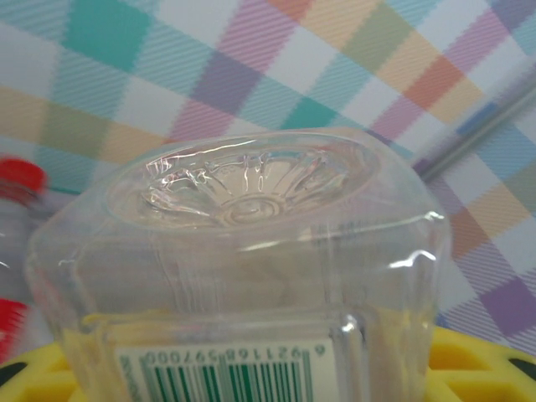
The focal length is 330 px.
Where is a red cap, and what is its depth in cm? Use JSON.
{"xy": [18, 171], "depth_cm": 19.7}
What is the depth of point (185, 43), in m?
0.447
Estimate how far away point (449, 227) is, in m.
0.767
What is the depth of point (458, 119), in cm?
71.2
